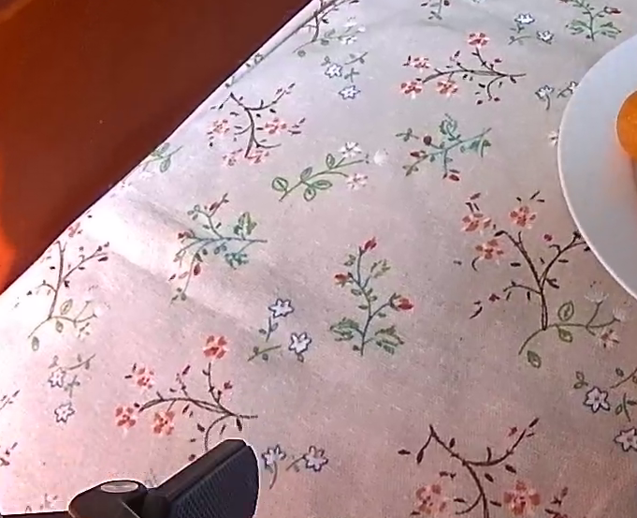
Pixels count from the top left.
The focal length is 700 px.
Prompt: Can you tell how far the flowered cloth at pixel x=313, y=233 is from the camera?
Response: 29.6cm

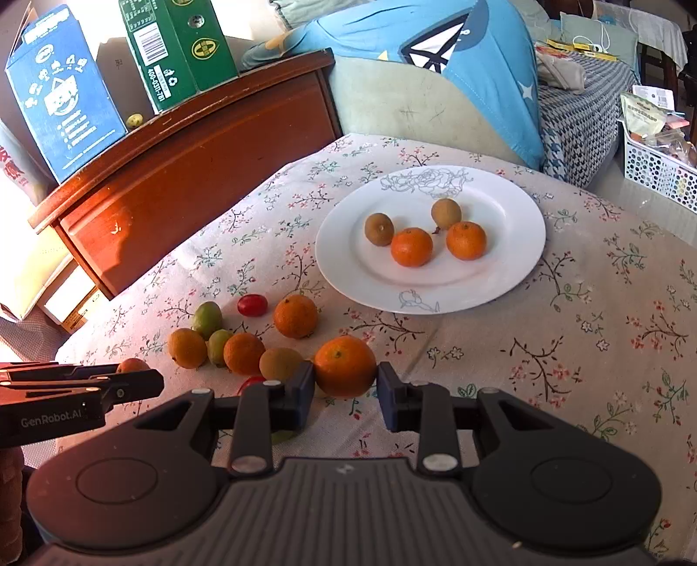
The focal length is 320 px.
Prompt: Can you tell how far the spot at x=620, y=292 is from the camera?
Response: 18.1cm

